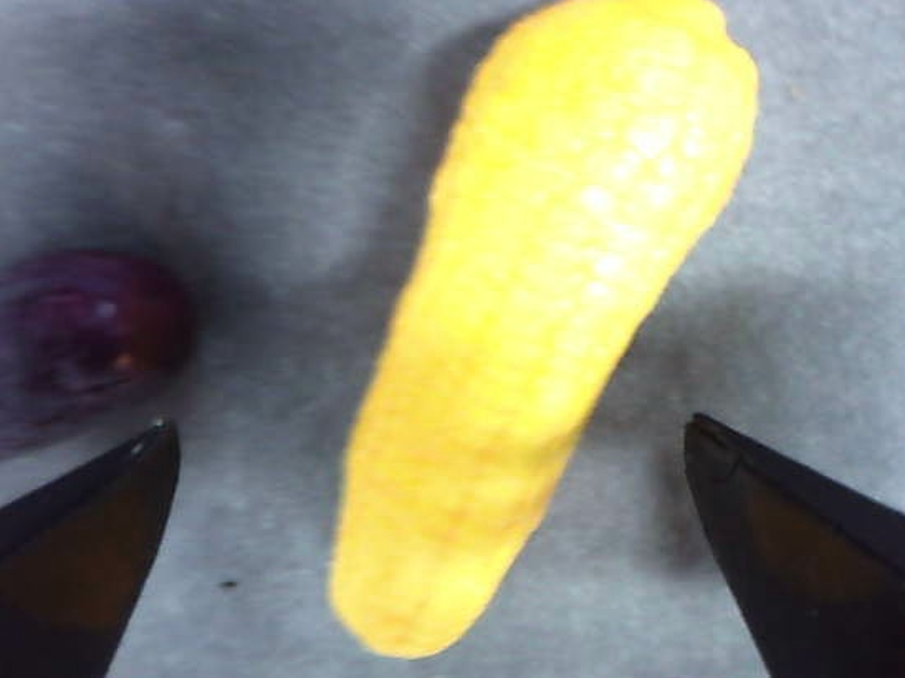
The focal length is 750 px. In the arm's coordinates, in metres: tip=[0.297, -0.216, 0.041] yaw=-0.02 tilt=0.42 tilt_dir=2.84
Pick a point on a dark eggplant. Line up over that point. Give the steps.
Dark eggplant: pixel (50, 338)
Spot straight below the gripper: (433, 443)
Offset right in the image ≈ -0.080 m
Offset up in the image ≈ 0.012 m
Image right, in the arm's axes = (cos(yaw), sin(yaw)) = (cos(-0.02), sin(-0.02)) = (1.000, -0.020)
Image up, in the arm's axes = (-sin(yaw), cos(yaw)) = (0.020, 1.000)
Move = offset right × image right + offset up × image up = -0.080 × (1.000, -0.020) + 0.012 × (0.020, 1.000) = (-0.080, 0.014) m
Goal = tip + move = (0.297, -0.216) + (-0.080, 0.014) = (0.217, -0.202) m
Length of the move = √((-0.080)² + 0.014²) = 0.081 m
Lined up to begin with (within 0.02 m)? 0.081 ≥ 0.02, so no
